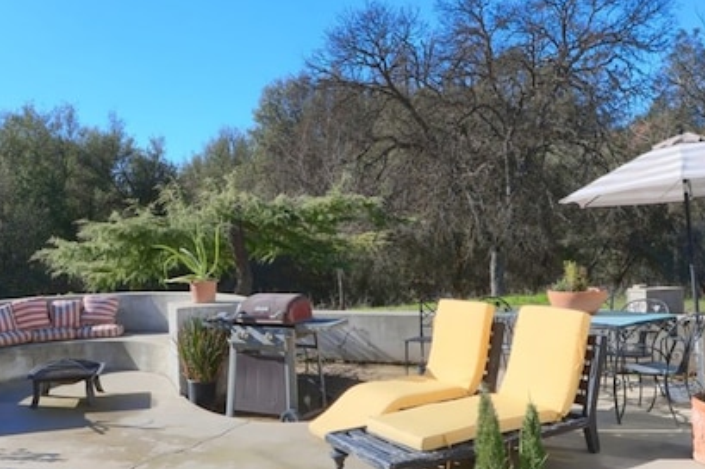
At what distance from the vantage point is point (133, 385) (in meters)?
6.42

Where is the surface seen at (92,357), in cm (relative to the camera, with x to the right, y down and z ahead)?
(-322, 153, 745)

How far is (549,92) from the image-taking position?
14.0 m

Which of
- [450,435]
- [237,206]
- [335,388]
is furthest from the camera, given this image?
[237,206]

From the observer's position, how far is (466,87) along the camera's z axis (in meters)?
14.6

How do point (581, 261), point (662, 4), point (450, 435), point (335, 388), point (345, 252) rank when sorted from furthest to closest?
point (581, 261)
point (662, 4)
point (345, 252)
point (335, 388)
point (450, 435)

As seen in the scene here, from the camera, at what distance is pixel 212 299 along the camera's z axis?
6.39 meters

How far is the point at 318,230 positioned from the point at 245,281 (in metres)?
1.43

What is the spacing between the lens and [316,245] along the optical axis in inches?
412

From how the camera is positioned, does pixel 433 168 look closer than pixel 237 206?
No

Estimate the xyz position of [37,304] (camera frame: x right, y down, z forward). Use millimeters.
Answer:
(-4118, 912, 7890)

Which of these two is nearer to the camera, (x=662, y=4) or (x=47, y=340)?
(x=47, y=340)

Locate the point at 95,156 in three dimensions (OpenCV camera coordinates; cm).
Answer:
(-701, -212, 1686)

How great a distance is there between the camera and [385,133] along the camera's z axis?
609 inches

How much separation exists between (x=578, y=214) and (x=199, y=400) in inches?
468

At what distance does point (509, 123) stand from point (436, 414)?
11471 millimetres

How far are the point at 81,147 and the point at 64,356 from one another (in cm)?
1092

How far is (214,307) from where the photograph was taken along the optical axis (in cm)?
605

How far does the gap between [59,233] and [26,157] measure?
2.22 m

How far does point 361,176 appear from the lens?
14951 mm

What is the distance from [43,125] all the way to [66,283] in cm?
502

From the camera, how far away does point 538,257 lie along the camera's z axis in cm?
1558
